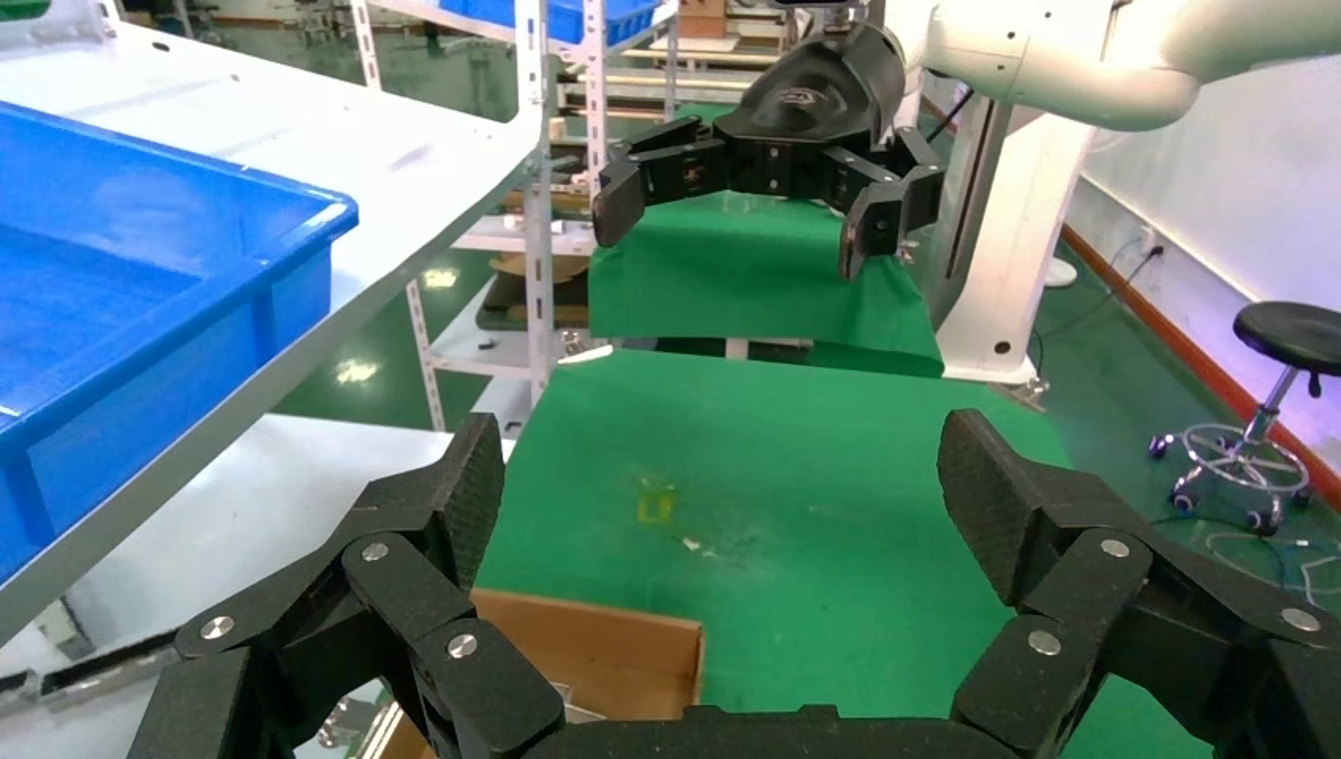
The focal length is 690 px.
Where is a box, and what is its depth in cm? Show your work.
Location: (627, 655)
Edges: (576, 705), (592, 606)
Apparent size = √((592 − 576)² + (705 − 606)²) = 100 px
Physical size ≈ 7.0 cm
Depth = focal length × physical size ÷ apparent size = 690 × 7.0 ÷ 100 = 48.3 cm
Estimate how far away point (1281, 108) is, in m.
2.280
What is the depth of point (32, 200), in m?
0.390
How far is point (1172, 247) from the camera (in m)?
2.732
